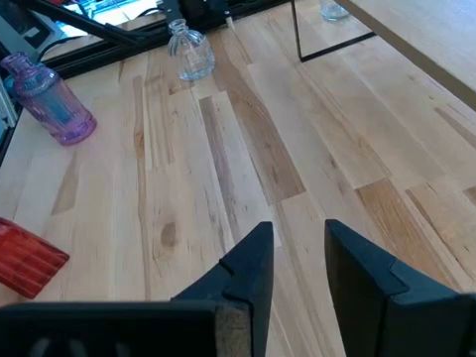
Q: The purple vase at (x=46, y=95) is fixed in place. Closer to the camera or farther from it: which way does the red vase at (x=3, y=251) have to go to reach it? Answer in JSON.
A: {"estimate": "farther"}
Q: Should the purple vase at (x=46, y=95) go down or up in the frame in order to reach the red vase at (x=3, y=251)? Answer in JSON.
A: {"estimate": "down"}
Q: Looking at the gripper camera image, is the purple vase at (x=46, y=95) narrower than 4 cm? Answer in JSON.
A: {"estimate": false}
Q: Left or right: in which direction does the purple vase at (x=46, y=95) need to move to be horizontally centred, with the camera kept still? Answer in JSON.
A: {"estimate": "right"}
Q: Assuming the camera doesn't move, which way should the red vase at (x=3, y=251) be pushed sideways so it sits in the horizontal centre of the image? Answer in JSON.
A: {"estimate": "right"}
